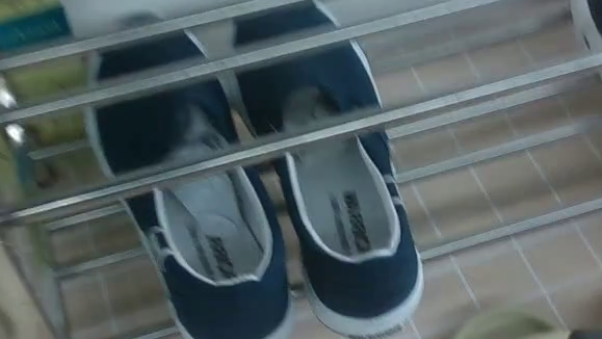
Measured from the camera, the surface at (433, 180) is 69.9 cm away.
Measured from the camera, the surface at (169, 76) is 50.7 cm away.
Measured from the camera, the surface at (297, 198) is 52.2 cm away.
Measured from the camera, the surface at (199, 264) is 50.1 cm away.
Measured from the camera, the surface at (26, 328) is 44.7 cm away.
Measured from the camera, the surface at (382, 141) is 55.5 cm away.
